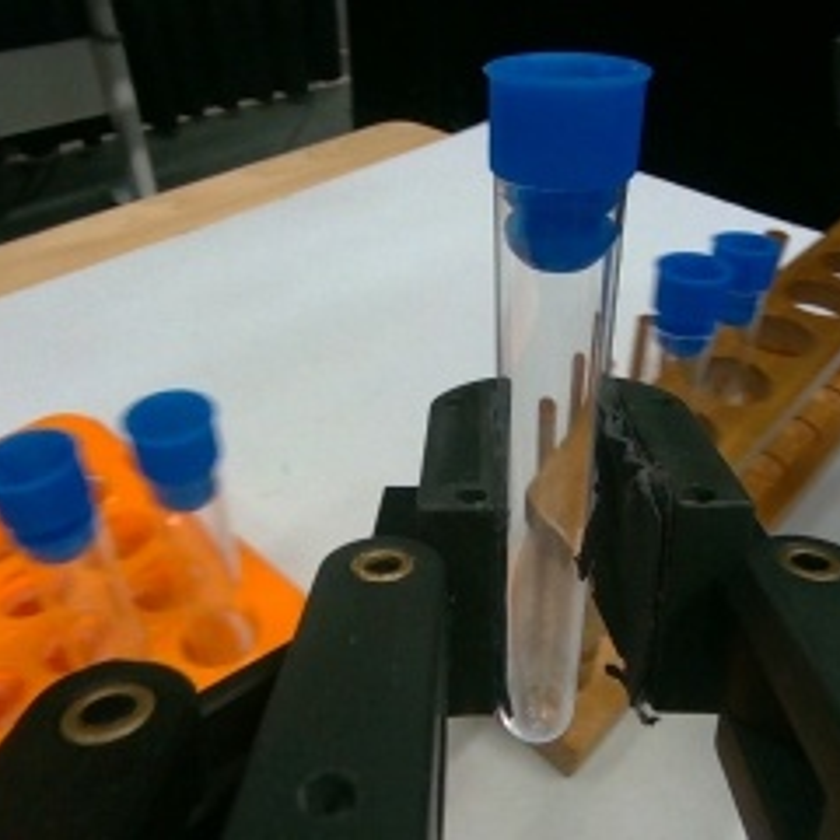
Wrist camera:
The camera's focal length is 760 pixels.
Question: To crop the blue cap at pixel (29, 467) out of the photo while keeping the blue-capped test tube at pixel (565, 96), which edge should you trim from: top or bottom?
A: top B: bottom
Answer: B

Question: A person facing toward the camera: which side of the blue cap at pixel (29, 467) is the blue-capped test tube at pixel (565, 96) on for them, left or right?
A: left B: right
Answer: A

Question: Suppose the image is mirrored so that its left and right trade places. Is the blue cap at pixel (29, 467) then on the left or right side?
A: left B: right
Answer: B

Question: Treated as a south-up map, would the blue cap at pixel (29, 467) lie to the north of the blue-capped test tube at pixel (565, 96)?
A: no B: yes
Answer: B

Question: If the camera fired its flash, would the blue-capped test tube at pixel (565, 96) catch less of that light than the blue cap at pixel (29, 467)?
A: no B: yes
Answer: A

